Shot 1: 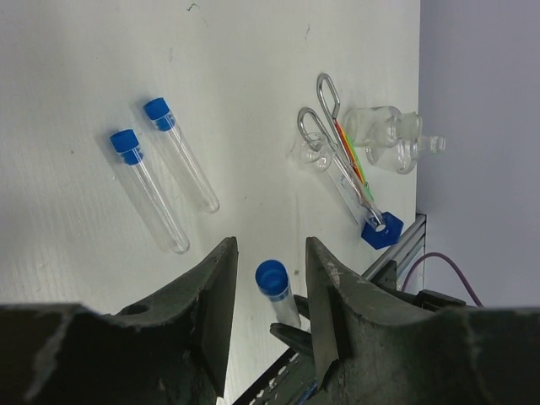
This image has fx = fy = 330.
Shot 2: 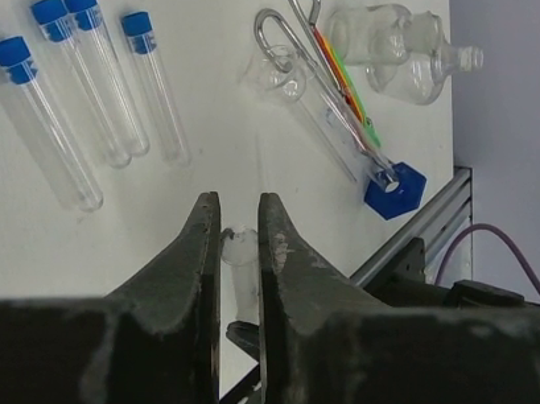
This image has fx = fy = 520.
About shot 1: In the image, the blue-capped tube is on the left.
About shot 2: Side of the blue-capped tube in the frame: left.
